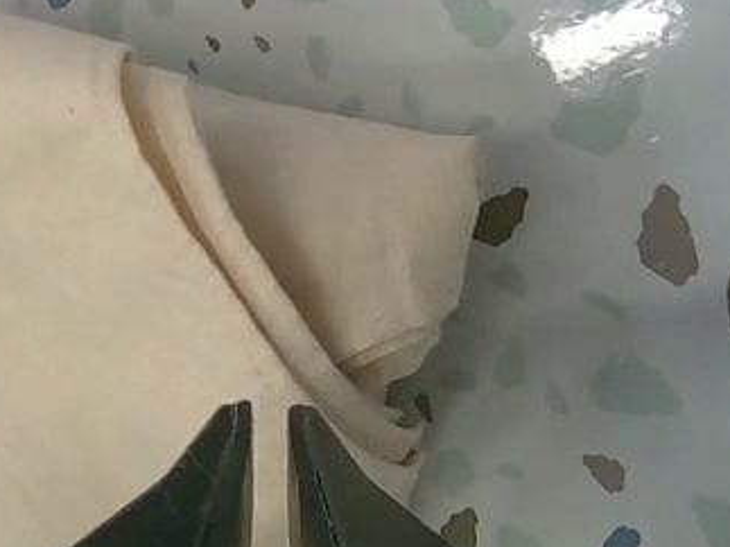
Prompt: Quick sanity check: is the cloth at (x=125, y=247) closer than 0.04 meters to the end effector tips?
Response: nope

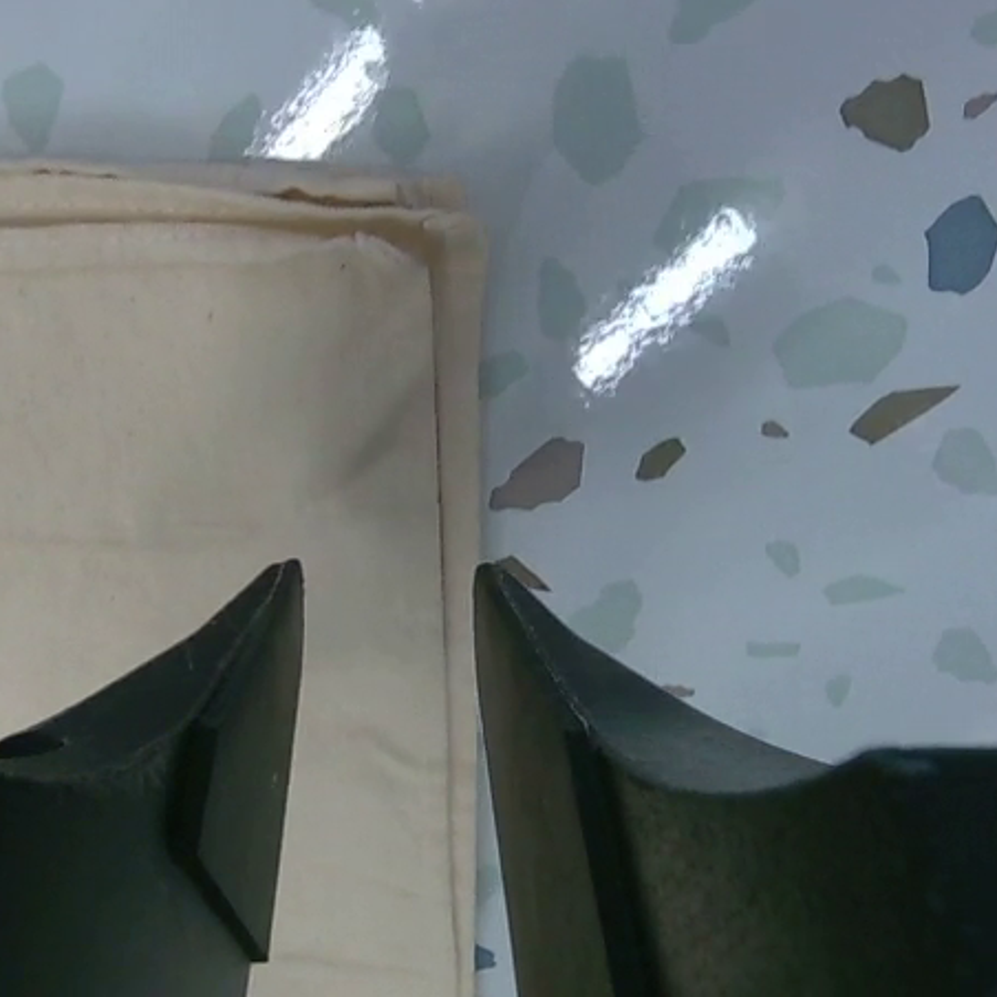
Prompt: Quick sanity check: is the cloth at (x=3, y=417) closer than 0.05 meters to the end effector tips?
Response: nope

